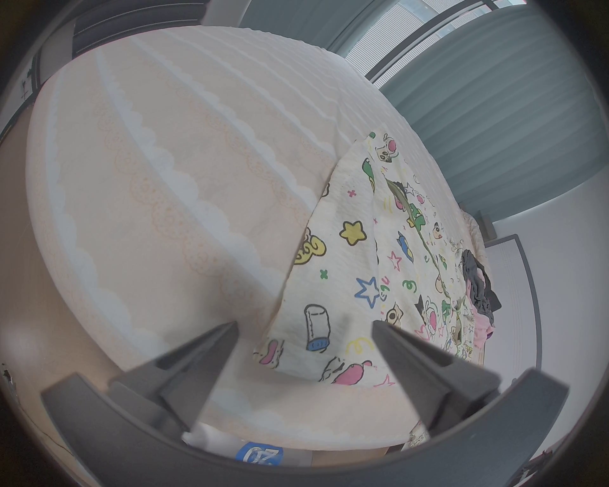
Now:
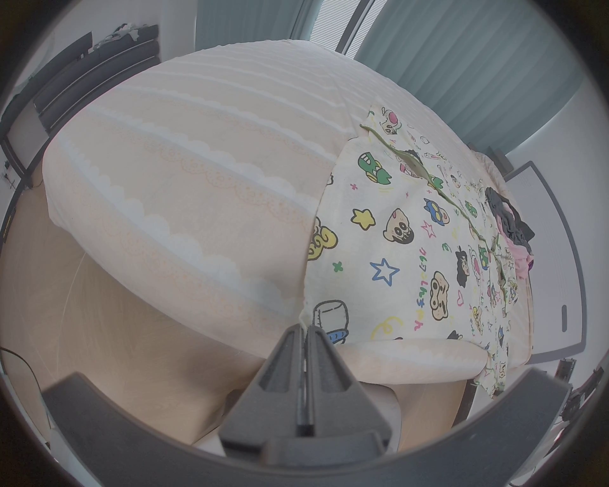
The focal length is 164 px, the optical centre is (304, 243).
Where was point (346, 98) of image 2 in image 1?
[344, 115]
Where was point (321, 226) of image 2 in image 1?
moved
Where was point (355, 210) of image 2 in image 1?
moved
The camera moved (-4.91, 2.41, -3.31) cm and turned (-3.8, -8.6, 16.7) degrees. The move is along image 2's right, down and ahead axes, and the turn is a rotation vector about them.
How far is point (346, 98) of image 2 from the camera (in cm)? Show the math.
Match in image 1: (344, 115)
Lens distortion: too large to triangulate
Depth by eye ≈ 26.1 cm
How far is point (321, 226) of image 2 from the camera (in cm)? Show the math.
Match in image 1: it moved, so can't triangulate
Depth by eye ≈ 12.7 cm
